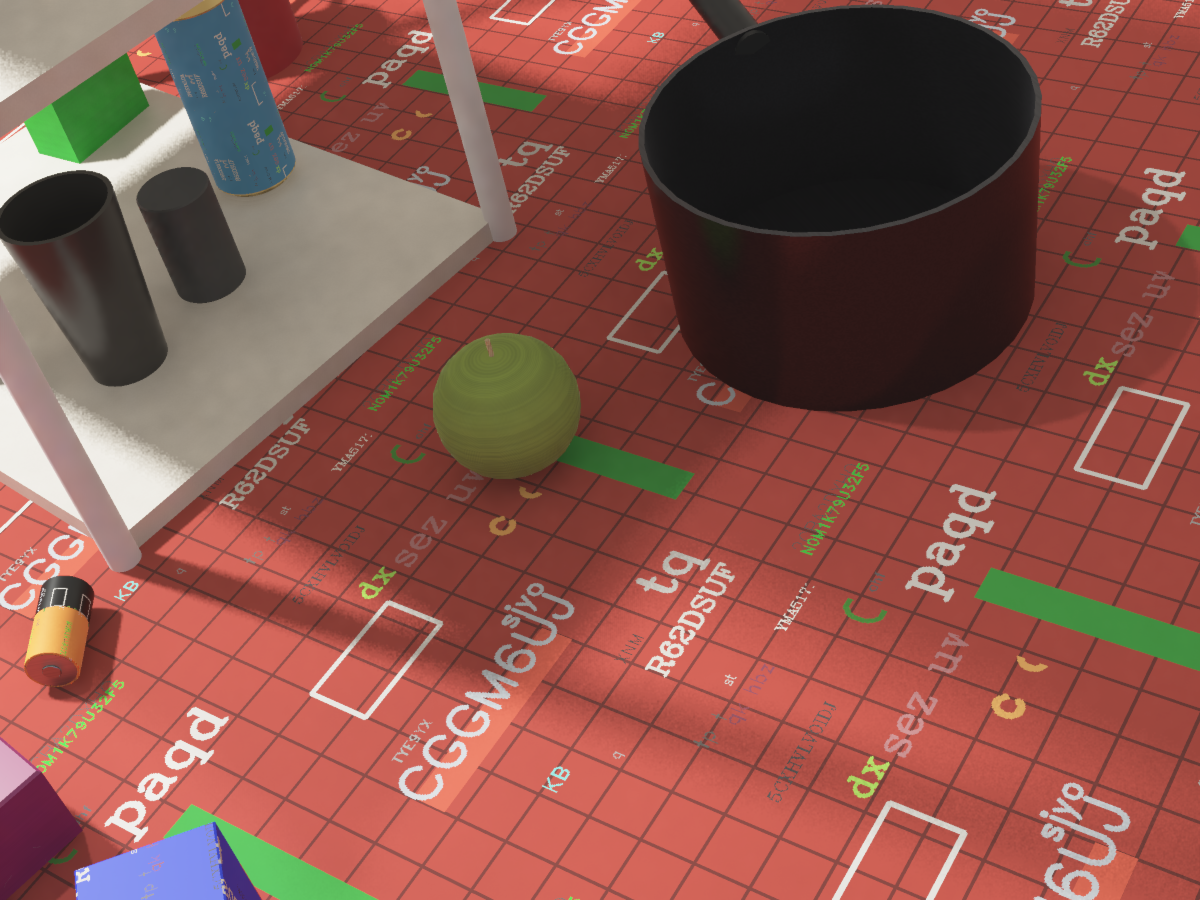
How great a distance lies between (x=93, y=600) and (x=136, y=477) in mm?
80

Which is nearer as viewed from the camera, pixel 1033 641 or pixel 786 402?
pixel 1033 641

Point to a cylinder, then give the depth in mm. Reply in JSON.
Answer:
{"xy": [191, 234], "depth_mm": 964}

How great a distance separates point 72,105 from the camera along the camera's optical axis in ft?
3.66

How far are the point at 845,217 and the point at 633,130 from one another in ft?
0.57

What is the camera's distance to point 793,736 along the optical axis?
72.4cm

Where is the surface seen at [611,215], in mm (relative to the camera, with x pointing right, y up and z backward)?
(7, 140, -1011)

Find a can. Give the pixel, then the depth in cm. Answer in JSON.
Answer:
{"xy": [227, 98], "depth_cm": 101.6}

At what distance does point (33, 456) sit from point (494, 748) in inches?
13.49

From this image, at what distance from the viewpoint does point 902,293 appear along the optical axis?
2.635 feet

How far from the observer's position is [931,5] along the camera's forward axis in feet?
3.65

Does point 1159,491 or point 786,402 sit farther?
point 786,402

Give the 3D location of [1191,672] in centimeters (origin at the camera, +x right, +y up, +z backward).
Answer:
(24.9, -9.4, -71.1)

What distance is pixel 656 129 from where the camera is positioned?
0.89m

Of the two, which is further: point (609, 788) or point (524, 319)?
point (524, 319)

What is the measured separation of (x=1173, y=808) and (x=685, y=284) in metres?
0.35

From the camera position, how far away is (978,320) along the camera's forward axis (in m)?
0.84

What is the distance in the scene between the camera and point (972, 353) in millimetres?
849

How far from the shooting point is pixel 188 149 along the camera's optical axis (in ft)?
3.69
